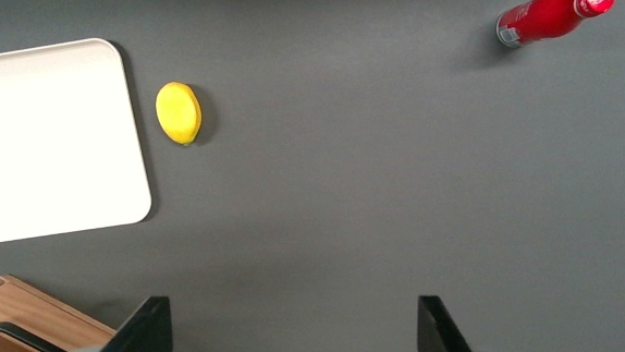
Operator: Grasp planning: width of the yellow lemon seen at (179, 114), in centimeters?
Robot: 5.8
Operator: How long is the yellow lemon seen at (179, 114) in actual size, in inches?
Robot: 3.2
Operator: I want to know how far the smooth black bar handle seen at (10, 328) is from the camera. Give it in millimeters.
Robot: 533
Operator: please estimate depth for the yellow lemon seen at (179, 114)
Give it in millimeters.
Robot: 570
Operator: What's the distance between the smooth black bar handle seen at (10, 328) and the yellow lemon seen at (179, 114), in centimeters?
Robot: 34.7
